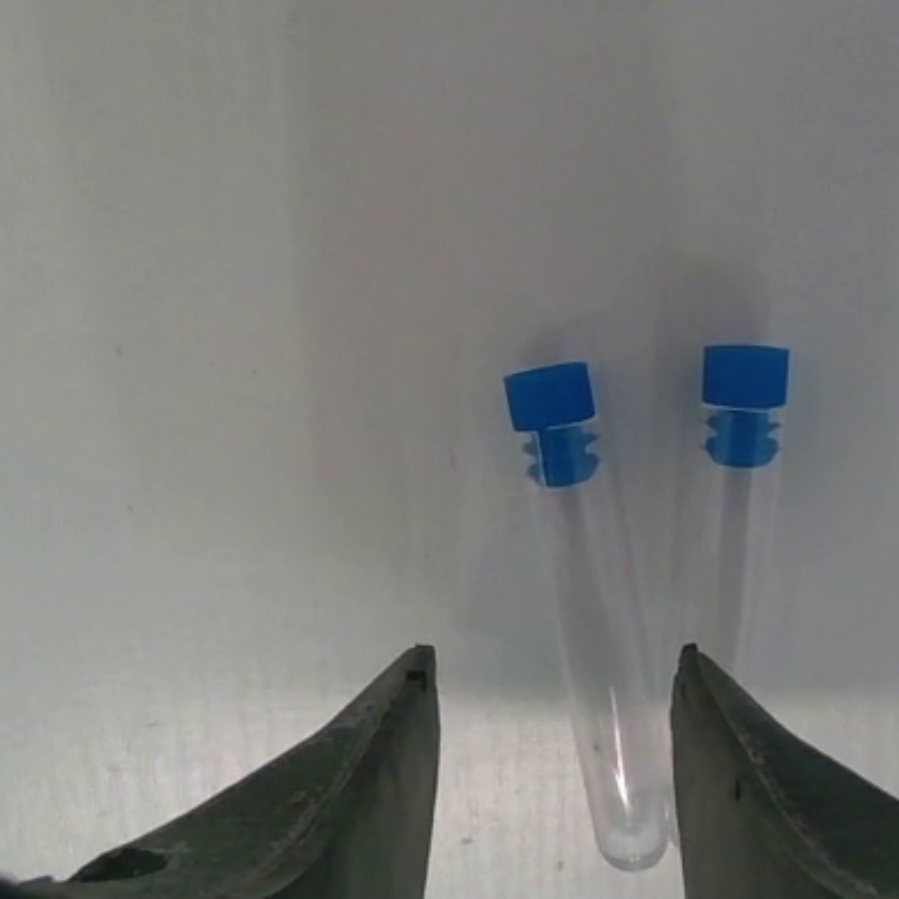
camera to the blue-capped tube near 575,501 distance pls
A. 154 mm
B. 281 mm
A. 154 mm
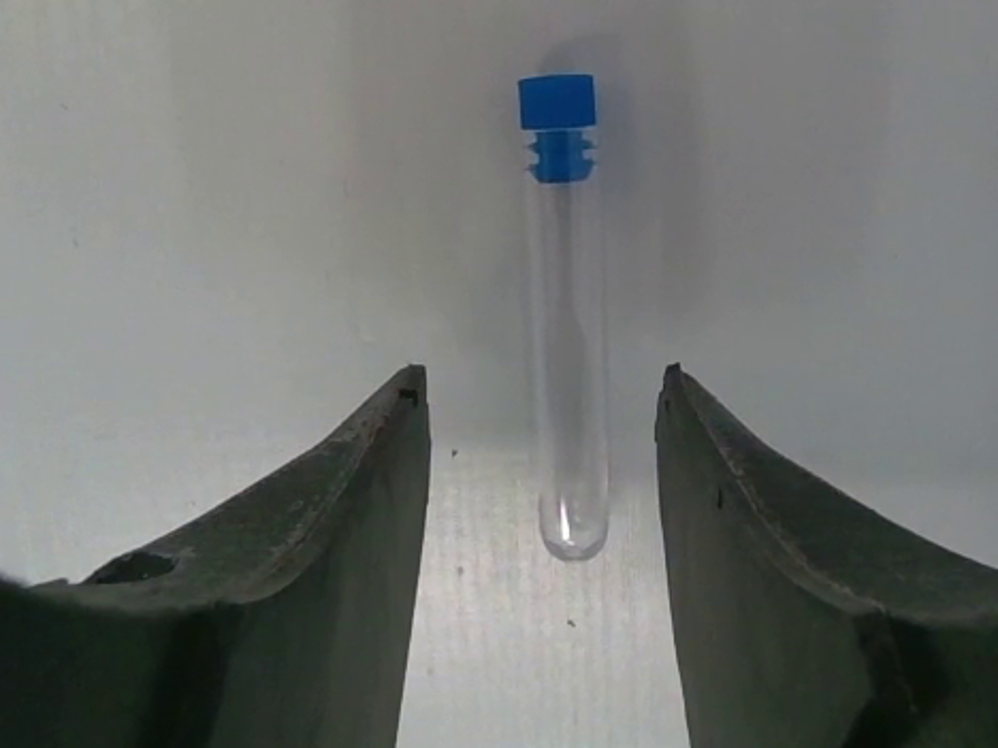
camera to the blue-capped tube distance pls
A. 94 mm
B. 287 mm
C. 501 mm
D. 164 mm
D. 164 mm
